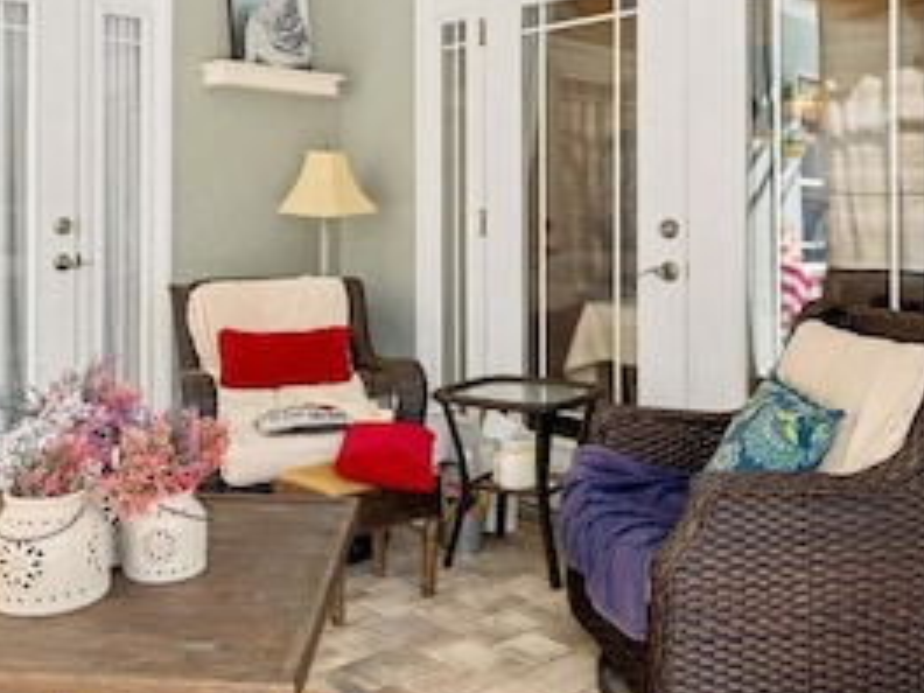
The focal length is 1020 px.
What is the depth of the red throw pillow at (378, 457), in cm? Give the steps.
Edge pixels: (333, 460), (435, 460)
Physical span ~ 31.1 cm
Span in pixels = 435 - 333 = 102 px
Depth = focal length * physical span / span in pixels = 1020 * 31.1 / 102 = 311.0 cm
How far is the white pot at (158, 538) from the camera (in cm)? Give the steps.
Edge pixels: (166, 496), (166, 584)
Physical span ~ 16.5 cm
Span in pixels = 584 - 496 = 88 px
Depth = focal length * physical span / span in pixels = 1020 * 16.5 / 88 = 191.2 cm
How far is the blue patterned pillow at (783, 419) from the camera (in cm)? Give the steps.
Edge pixels: (707, 471), (842, 412)
Physical span ~ 35.6 cm
Span in pixels = sqrt((842 - 707)**2 + (471 - 412)**2) = 147 px
Depth = focal length * physical span / span in pixels = 1020 * 35.6 / 147 = 247.0 cm
